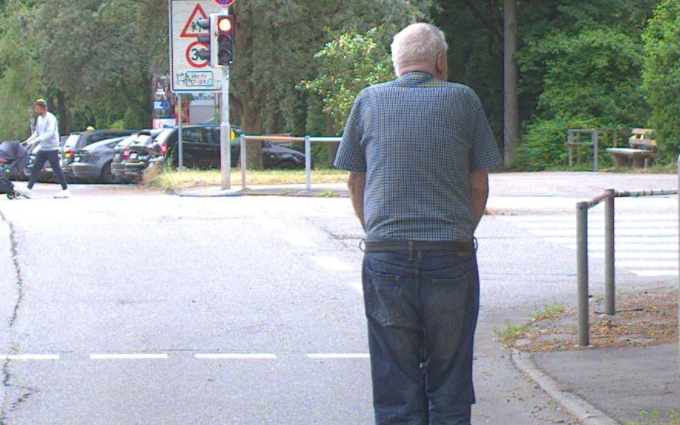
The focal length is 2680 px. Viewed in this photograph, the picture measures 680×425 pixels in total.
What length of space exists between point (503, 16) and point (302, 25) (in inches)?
438

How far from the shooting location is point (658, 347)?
17958mm

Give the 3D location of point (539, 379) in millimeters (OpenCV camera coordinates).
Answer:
(1218, 1011, 16390)

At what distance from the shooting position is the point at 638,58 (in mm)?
63378

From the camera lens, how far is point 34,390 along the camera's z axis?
51.4 ft

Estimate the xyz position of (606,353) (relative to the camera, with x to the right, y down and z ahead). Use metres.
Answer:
(1.77, 0.93, 17.72)

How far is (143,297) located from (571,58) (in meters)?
43.0

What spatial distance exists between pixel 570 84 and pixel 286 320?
44310 millimetres

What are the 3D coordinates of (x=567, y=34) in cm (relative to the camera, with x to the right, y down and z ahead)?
(554, -429, 6512)

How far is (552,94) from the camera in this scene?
67.9 metres

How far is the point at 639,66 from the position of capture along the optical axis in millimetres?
64544

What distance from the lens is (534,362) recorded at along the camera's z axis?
57.0 ft

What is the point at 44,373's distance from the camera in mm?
16594

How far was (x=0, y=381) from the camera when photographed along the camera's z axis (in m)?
16.1

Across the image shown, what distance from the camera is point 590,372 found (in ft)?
54.5
